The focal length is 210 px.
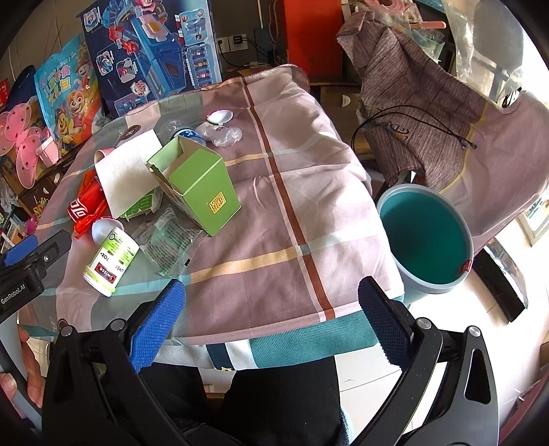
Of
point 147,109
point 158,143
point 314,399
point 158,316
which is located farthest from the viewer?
point 147,109

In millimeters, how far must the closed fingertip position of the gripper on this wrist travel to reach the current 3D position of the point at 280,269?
105

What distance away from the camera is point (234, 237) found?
0.264m

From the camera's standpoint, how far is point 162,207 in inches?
12.24

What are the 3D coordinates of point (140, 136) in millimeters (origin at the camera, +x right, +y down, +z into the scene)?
(-243, -157, 314)

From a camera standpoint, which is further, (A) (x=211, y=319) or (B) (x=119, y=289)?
(B) (x=119, y=289)

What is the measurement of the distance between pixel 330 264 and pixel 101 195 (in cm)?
41.4

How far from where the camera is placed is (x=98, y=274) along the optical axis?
193 millimetres

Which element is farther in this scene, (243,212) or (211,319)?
(243,212)

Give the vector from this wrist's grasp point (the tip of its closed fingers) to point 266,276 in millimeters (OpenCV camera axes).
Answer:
(-7, 24, 100)

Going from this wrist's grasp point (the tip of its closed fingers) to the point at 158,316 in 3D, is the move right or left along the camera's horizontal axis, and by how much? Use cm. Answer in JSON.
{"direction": "left", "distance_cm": 5.1}

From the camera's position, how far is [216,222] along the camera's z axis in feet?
0.844

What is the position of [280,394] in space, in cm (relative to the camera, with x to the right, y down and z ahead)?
(1.0, 20.3, 18.6)

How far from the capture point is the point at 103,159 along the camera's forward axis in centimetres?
28.2

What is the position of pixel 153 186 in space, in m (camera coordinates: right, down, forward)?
(-0.184, -0.054, 0.289)

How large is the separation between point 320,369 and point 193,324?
0.171 metres

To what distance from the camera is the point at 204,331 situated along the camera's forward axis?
0.186 m

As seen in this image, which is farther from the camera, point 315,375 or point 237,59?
point 237,59

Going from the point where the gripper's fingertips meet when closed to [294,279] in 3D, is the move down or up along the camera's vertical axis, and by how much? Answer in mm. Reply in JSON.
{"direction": "down", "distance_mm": 27}

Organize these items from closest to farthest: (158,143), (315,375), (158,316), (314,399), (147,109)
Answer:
(158,316) < (314,399) < (315,375) < (158,143) < (147,109)

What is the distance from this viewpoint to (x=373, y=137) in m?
0.497

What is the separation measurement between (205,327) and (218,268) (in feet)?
0.239

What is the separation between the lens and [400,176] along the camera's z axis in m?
0.431

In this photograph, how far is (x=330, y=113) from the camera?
675 millimetres

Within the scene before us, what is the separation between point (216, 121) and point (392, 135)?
17.09 inches

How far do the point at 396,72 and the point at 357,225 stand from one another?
1.720 feet

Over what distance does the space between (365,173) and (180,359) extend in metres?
0.368
